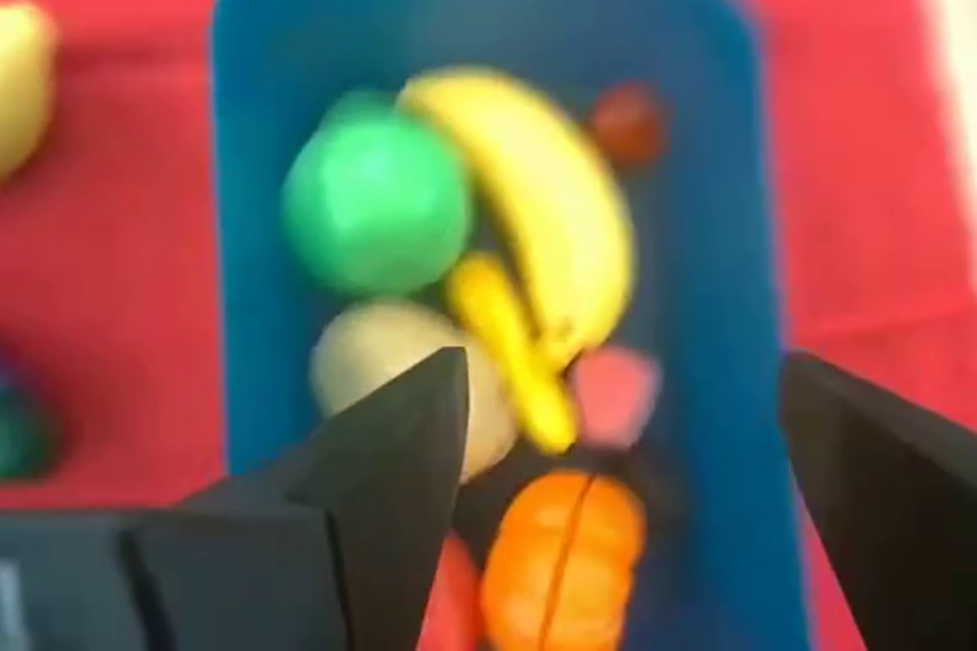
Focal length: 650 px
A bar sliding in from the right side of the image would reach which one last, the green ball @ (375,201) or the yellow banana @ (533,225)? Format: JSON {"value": "the green ball"}
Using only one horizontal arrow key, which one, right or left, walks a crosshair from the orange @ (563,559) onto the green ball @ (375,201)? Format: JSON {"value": "left"}
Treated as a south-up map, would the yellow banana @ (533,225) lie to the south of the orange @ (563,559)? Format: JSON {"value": "yes"}
